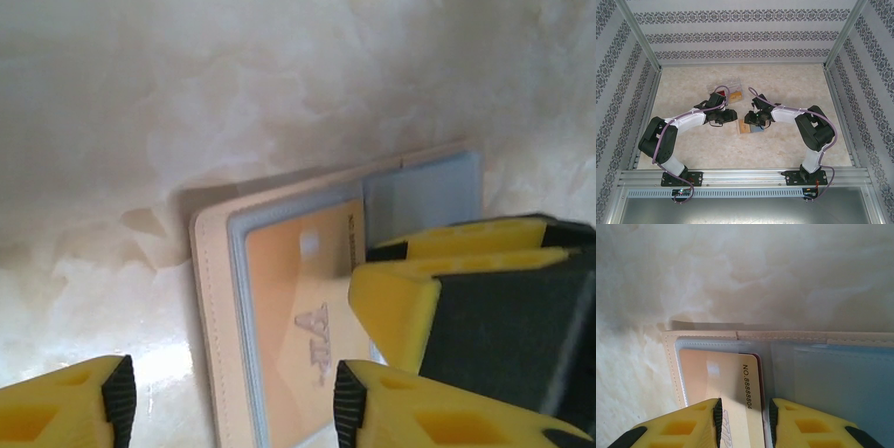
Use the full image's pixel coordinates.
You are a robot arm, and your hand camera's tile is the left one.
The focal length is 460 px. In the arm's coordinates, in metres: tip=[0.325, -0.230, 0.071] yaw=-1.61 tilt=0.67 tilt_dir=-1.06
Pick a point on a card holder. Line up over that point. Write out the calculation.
Card holder: at (416, 191)
Spot straight below the gripper: (133, 306)
Offset right in the image ≈ 0.126 m
Offset up in the image ≈ 0.031 m
Image right, in the arm's axes = (cos(yaw), sin(yaw)) = (cos(-1.61), sin(-1.61)) = (-0.039, -0.999)
Image up, in the arm's axes = (-sin(yaw), cos(yaw)) = (0.999, -0.039)
Move = offset right · image right + offset up · image up = 0.126 · (-0.039, -0.999) + 0.031 · (0.999, -0.039) = (0.026, -0.127) m
Goal = tip + move = (0.325, -0.230) + (0.026, -0.127) = (0.351, -0.357) m
Length of the move = √(0.026² + (-0.127)²) = 0.130 m
Lined up already (within 0.02 m)? 0.130 ≥ 0.02, so no
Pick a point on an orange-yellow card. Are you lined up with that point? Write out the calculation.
Orange-yellow card: at (292, 302)
Spot straight below the gripper: (133, 306)
Offset right in the image ≈ 0.057 m
Offset up in the image ≈ -0.007 m
Image right, in the arm's axes = (cos(yaw), sin(yaw)) = (cos(-1.61), sin(-1.61)) = (-0.039, -0.999)
Image up, in the arm's axes = (-sin(yaw), cos(yaw)) = (0.999, -0.039)
Move = offset right · image right + offset up · image up = 0.057 · (-0.039, -0.999) + (-0.007) · (0.999, -0.039) = (-0.009, -0.057) m
Goal = tip + move = (0.325, -0.230) + (-0.009, -0.057) = (0.316, -0.287) m
Length of the move = √((-0.009)² + (-0.057)²) = 0.058 m
Lined up (within 0.02 m)? 0.058 ≥ 0.02, so no
